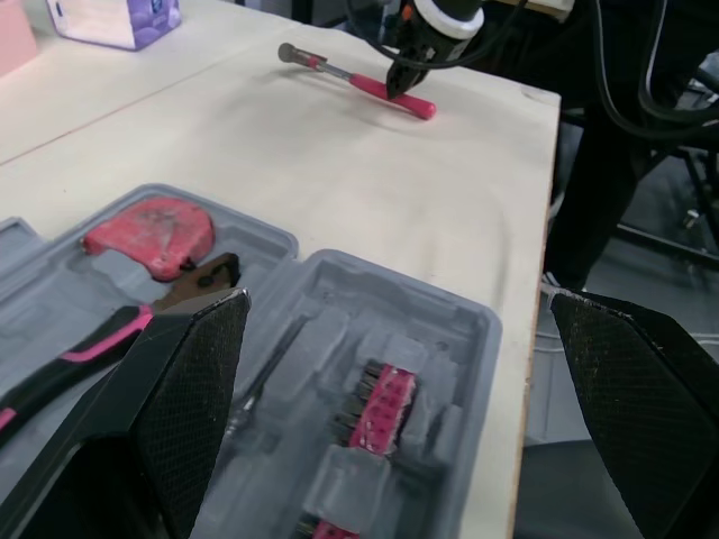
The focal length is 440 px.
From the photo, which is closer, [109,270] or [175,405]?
[175,405]

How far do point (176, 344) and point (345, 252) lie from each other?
232 millimetres

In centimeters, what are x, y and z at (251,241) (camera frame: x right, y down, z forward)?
(-6.9, -1.7, 27.6)

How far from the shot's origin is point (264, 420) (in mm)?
196

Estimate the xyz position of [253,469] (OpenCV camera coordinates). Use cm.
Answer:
(-4.4, 8.2, 18.1)

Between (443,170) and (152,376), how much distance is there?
0.372 metres

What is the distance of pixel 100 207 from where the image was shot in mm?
294

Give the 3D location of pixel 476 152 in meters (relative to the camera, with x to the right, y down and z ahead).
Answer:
(0.115, -0.117, 0.439)

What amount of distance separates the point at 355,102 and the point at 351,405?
364 millimetres

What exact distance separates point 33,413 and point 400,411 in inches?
6.21

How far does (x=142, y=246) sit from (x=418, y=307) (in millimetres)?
162

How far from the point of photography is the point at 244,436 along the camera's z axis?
190 millimetres

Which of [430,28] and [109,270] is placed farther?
[430,28]

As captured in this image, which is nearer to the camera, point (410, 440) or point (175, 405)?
point (175, 405)

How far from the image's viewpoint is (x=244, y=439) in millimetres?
189

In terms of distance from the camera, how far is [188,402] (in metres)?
0.068

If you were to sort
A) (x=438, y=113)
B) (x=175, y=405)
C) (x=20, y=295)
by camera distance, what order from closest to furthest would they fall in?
(x=175, y=405), (x=20, y=295), (x=438, y=113)

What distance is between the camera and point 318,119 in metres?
0.436

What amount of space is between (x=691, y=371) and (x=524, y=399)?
0.185 metres

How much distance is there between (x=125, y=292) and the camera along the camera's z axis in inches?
9.22

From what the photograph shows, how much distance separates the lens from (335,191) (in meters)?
0.349

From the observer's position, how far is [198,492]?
0.073 m

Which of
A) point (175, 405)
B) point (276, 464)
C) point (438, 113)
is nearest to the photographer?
point (175, 405)
